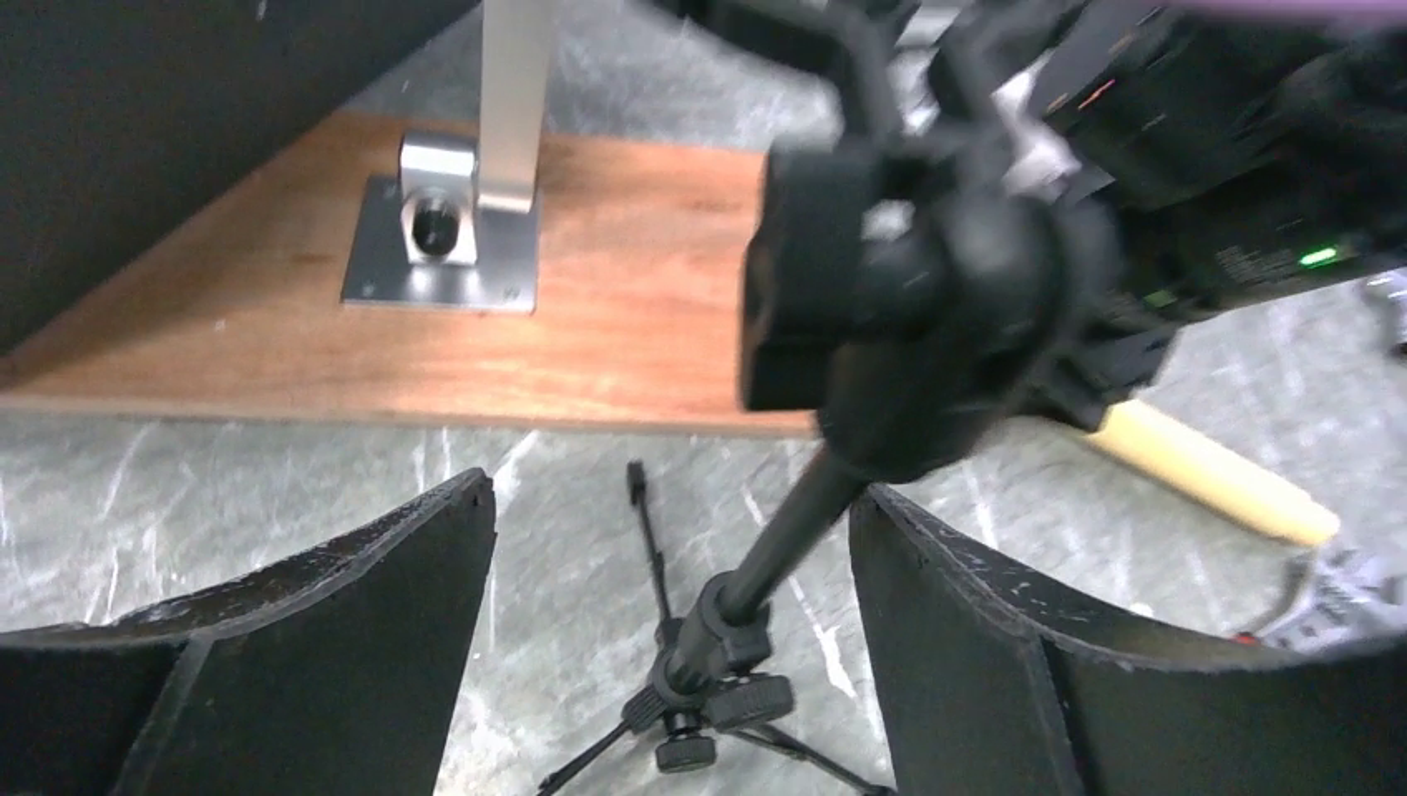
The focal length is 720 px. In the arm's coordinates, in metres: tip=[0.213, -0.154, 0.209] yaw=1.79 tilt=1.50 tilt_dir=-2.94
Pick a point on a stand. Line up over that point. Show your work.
Stand: at (795, 533)
Where the gripper would land: (595, 697)
Error right in the image ≈ 0.021 m
Error up in the image ≈ -0.015 m (measured in the arm's xy plane; from this camera angle, the point appears above the landing spot)
Image right, in the arm's axes = (cos(yaw), sin(yaw)) = (cos(1.79), sin(1.79)) = (-0.217, 0.976)
Image up, in the arm's axes = (-sin(yaw), cos(yaw)) = (-0.976, -0.217)
Move = error right × image right + error up × image up = 0.021 × (-0.217, 0.976) + (-0.015) × (-0.976, -0.217) = (0.010, 0.024) m
Target = tip + move = (0.213, -0.154) + (0.010, 0.024) = (0.223, -0.130) m
Distance to move = √(0.010² + 0.024²) = 0.026 m
Lined up already (within 0.02 m)? 0.026 ≥ 0.02, so no
